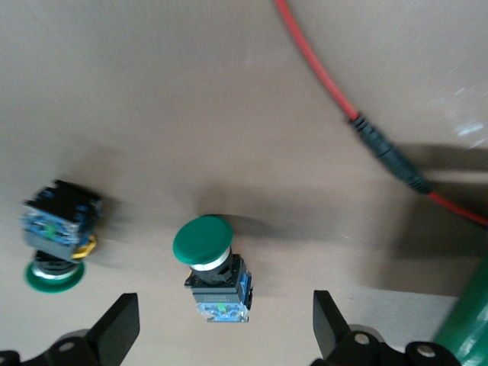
To get my fingers lined up with the green-capped button located at (203, 239), which way and how far do I move sideways?
Answer:
left by 0.016 metres
My camera shows the green-capped button located at (203, 239); should I move up or down in this frame to point straight at it?
[a] down
[b] up
Answer:
[b]
How far forward of the tool tip is the green-capped button located at (203, 239), along the tool axis?
Answer:
0.022 metres
